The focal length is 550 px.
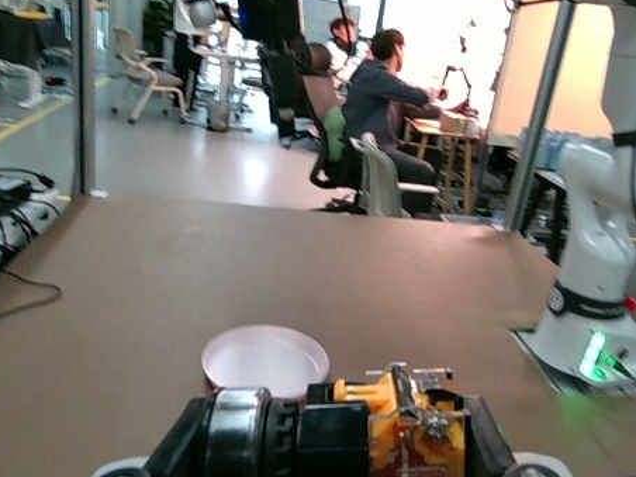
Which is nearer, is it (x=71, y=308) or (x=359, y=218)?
(x=71, y=308)

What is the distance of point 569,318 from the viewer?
2.958 ft

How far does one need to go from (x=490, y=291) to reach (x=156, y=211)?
84.2 centimetres

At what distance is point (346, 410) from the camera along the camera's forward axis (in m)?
0.138

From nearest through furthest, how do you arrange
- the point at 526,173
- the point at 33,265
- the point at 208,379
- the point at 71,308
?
the point at 208,379
the point at 71,308
the point at 33,265
the point at 526,173

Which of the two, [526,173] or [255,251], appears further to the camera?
[526,173]

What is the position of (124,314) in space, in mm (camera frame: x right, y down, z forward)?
(-322, 126, 959)

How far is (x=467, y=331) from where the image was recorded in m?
1.027

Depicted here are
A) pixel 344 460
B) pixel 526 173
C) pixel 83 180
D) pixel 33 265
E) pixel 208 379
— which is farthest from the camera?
pixel 526 173

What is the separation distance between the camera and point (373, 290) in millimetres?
1144

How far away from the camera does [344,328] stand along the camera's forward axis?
0.992 metres

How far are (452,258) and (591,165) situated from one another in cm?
56.5

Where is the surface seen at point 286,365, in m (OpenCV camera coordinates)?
(-0.047, 0.194, 0.859)

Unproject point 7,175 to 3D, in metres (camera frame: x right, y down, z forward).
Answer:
(-0.761, -0.158, 1.416)

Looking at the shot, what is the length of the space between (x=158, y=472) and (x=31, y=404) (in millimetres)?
712

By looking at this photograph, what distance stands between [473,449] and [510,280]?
1212 millimetres

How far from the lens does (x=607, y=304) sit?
873 millimetres

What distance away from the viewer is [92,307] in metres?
0.968

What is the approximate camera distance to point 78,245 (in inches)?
46.94

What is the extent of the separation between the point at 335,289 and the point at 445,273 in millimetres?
300

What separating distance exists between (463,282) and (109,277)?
74.4 centimetres

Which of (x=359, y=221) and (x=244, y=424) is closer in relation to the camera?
(x=244, y=424)

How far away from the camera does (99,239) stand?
1227 mm
